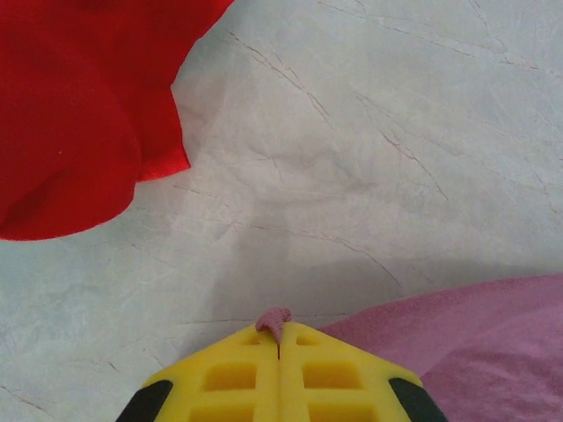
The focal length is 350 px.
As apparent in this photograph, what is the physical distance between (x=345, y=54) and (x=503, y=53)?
9.2 cm

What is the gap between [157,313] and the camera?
17.7 cm

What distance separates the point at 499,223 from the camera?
0.188 metres

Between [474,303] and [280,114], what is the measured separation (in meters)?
0.142

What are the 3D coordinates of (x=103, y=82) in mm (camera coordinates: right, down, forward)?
(-60, -45, 118)

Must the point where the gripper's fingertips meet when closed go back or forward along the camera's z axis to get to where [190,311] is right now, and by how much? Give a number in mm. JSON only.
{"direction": "forward", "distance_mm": 85}

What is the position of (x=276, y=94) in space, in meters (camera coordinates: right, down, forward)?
(0.000, -0.064, 0.188)

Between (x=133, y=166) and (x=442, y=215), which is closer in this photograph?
(x=133, y=166)

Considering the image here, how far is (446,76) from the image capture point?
0.193m

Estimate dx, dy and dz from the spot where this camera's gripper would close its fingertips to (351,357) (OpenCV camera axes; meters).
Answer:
(0.015, -0.005, -0.022)

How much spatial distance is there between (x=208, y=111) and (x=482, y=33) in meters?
0.163

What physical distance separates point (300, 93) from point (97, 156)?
112 mm

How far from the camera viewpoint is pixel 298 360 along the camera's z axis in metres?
0.070

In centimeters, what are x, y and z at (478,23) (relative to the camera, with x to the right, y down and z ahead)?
(11.6, -10.9, 19.6)

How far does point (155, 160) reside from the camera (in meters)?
0.178

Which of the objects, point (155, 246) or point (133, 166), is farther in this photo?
point (155, 246)

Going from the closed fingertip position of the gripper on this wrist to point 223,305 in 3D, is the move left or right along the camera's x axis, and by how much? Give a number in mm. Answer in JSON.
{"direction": "left", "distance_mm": 28}

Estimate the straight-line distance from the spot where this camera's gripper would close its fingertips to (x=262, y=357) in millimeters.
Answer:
22

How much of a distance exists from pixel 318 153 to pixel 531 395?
169 millimetres

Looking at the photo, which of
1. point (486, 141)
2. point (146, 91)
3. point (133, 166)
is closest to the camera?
point (133, 166)

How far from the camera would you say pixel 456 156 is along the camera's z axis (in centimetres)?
19.0

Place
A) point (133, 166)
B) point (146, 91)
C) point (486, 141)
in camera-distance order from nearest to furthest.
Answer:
point (133, 166) → point (146, 91) → point (486, 141)

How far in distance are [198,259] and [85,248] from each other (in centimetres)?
5.9

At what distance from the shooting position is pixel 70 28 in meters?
0.095

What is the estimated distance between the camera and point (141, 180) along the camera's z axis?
180mm

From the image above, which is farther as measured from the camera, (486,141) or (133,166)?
(486,141)

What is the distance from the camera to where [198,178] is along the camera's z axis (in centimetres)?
18.3
